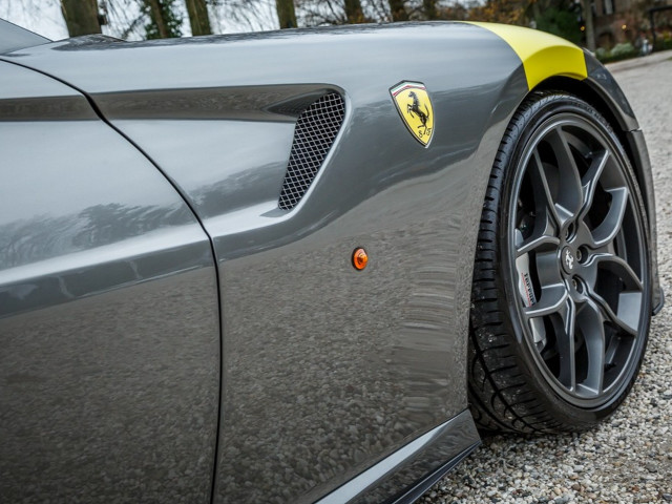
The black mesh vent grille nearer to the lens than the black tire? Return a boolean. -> true
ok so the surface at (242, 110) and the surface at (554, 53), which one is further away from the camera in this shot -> the surface at (554, 53)
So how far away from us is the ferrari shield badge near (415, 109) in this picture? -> 6.8 ft
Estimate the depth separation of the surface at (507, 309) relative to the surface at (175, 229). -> 1.5 ft
